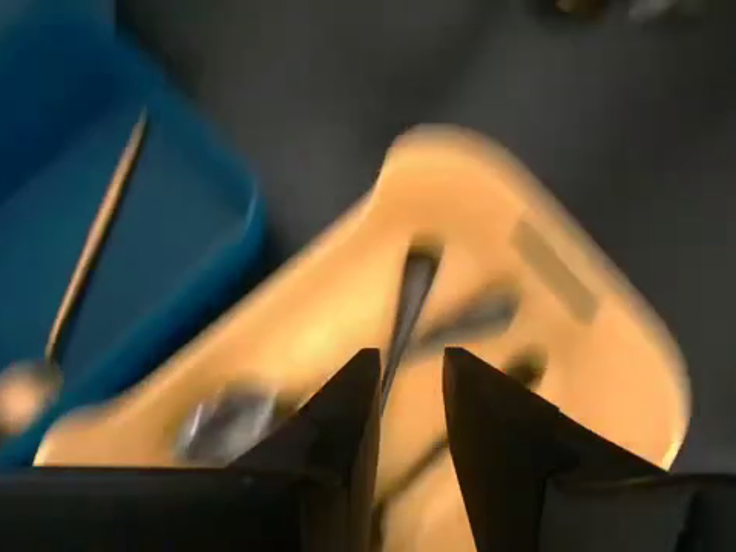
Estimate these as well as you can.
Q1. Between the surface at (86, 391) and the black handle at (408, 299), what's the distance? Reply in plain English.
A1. I'd say 14.2 cm.

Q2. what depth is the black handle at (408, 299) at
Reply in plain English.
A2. About 23.5 cm.

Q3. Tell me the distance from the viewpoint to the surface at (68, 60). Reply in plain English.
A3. That's 21.8 cm.

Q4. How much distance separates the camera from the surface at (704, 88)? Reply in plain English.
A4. I'd say 26.3 cm.

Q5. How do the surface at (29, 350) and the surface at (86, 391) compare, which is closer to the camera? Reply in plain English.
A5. Should be the surface at (86, 391).

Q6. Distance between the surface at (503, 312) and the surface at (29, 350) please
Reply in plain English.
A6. About 23.3 cm, straight-line.

